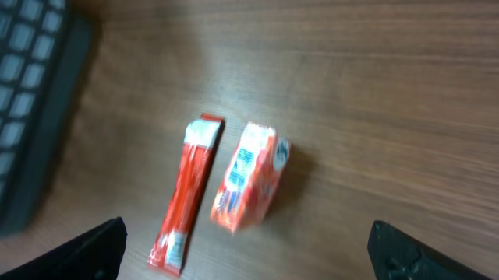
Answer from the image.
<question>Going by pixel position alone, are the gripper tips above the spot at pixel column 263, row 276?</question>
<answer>Yes.</answer>
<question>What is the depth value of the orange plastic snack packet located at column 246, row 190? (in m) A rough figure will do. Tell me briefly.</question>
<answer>Around 0.16 metres.</answer>
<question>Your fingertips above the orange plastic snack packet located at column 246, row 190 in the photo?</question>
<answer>No.</answer>
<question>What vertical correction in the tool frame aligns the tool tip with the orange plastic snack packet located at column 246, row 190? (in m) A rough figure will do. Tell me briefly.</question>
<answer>It's 0.03 metres down.</answer>
